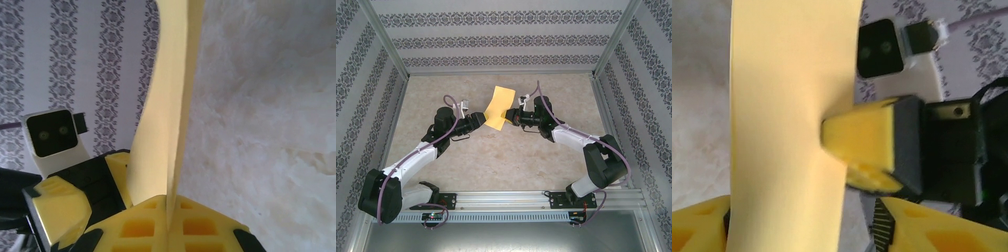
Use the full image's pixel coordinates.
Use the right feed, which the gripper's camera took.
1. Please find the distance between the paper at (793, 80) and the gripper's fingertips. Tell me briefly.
67 millimetres from the fingertips.
